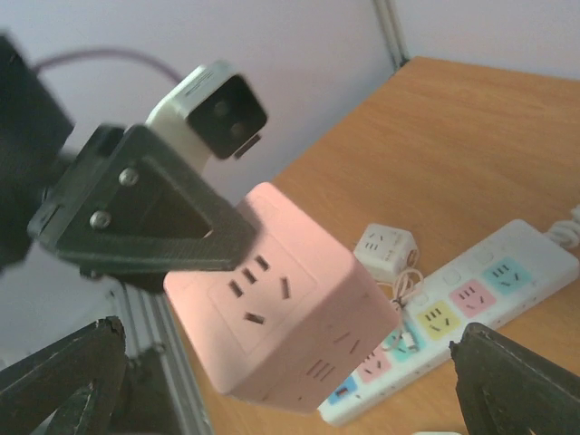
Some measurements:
Measure the straight-line distance from the spot at (549, 161) to the spot at (370, 161). (in mm)
254
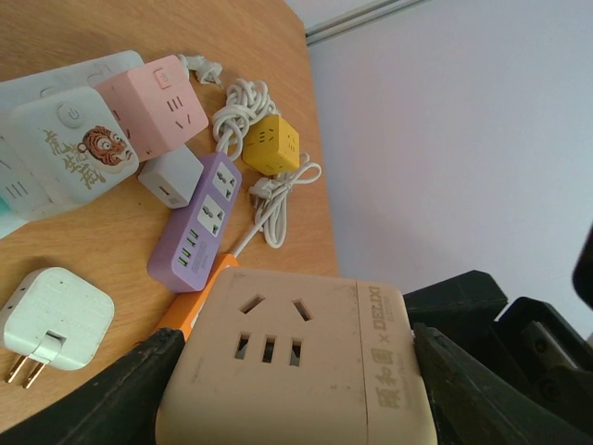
Measure the straight-line distance from the spot at (500, 349) to the spot at (231, 179). (in mm)
320
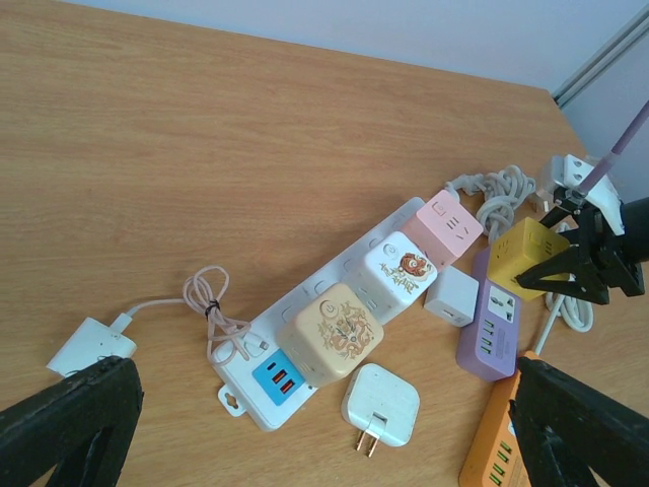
Measure the straight-line distance from the spot at (303, 388) to the spot at (575, 419). (in mm)
271
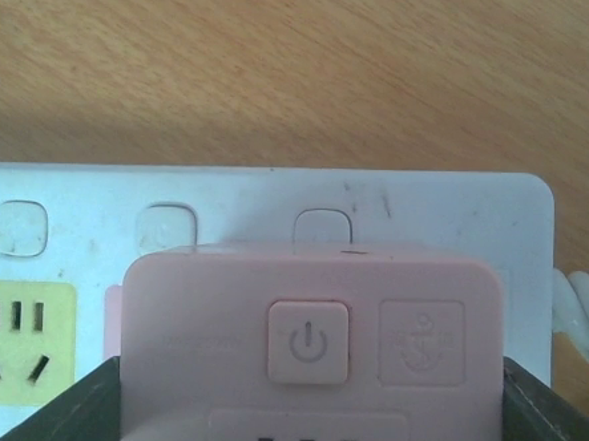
Measure the straight-line distance from the spot at (84, 246) to the spot at (243, 116). (in mm)
63
